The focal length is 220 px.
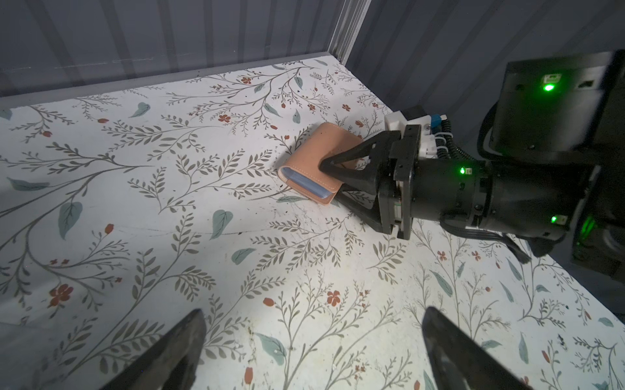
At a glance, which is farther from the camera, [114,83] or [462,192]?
[114,83]

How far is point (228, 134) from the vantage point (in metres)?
0.28

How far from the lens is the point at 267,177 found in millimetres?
268

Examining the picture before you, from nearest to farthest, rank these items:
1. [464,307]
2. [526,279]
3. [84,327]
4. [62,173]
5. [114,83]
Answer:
[84,327], [62,173], [464,307], [114,83], [526,279]

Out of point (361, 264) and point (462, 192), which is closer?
point (462, 192)

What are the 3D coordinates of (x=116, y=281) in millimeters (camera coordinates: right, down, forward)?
(-155, 64, 173)

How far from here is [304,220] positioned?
0.25 meters

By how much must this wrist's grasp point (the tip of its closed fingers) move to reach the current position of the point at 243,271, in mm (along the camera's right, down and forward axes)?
(-64, 16, 112)

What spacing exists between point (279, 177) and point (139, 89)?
0.668ft

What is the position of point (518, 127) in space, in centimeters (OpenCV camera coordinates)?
(14.2, -4.4, 15.1)

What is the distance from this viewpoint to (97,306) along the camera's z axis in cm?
16.2

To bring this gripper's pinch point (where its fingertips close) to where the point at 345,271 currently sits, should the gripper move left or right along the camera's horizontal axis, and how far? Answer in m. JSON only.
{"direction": "right", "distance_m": 0.036}

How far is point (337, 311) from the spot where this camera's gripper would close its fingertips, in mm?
134

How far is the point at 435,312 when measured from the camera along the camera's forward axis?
85 mm

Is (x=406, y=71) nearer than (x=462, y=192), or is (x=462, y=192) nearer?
(x=462, y=192)

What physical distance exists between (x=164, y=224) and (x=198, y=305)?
0.255 feet

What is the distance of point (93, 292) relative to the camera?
16.5cm

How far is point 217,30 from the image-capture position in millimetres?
335

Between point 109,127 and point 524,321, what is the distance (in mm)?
535

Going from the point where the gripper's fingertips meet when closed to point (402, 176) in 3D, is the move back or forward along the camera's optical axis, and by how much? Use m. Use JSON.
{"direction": "forward", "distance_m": 0.084}

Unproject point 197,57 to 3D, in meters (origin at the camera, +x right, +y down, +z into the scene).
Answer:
(-0.182, -0.203, 0.344)

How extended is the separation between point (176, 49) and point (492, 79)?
50.0cm

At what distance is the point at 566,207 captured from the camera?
0.503 feet

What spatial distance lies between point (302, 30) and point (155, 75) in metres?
0.28

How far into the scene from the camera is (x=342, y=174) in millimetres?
229

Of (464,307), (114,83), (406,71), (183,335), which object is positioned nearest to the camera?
(183,335)

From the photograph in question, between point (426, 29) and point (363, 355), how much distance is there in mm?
494
